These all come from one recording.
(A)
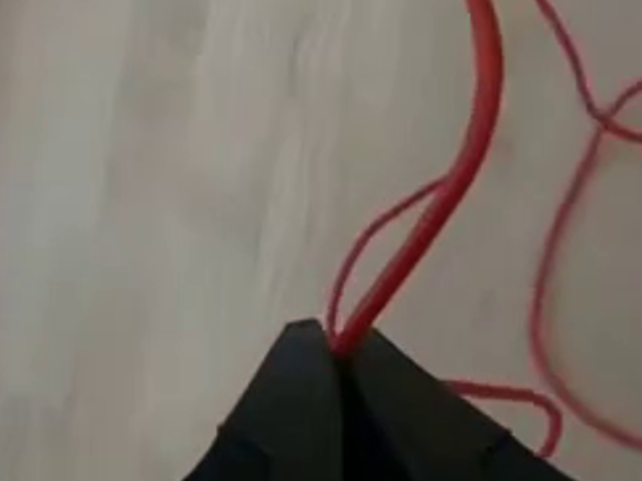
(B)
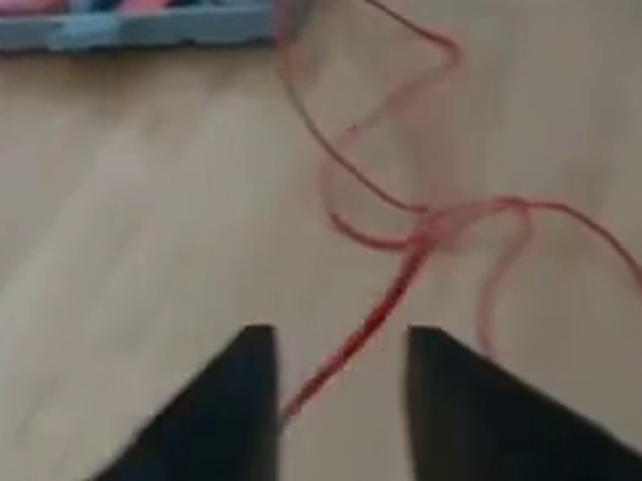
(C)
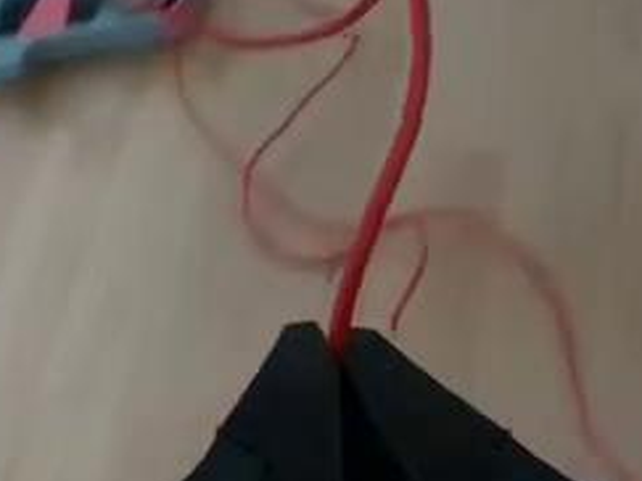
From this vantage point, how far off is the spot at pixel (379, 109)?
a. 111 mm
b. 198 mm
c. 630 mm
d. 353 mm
d.

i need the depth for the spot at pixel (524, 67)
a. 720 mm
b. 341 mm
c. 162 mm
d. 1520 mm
b.

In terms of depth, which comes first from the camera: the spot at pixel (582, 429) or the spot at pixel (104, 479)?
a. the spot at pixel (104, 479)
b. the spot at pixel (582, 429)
b.

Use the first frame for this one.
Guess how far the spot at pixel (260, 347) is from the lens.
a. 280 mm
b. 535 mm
a.

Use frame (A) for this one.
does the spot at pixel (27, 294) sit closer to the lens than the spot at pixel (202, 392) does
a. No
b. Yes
a.

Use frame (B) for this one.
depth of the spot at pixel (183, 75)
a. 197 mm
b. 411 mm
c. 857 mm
b.

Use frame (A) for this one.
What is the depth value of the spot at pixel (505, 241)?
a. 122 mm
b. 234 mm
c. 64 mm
b.

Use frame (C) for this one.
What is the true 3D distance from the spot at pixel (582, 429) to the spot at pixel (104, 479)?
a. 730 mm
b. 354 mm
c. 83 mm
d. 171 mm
d.

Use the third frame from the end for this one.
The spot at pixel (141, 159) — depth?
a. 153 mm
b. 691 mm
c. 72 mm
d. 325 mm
d.

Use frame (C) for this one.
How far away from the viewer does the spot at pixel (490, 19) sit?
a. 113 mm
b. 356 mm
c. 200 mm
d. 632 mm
b.

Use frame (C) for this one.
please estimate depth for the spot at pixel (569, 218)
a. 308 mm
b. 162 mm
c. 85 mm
a.

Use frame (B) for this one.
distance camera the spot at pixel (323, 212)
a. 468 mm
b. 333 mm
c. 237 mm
b.

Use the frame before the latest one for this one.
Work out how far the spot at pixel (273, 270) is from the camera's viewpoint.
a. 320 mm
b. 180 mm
a.

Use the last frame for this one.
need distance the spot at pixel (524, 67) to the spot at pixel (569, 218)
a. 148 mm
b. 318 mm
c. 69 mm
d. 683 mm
c.

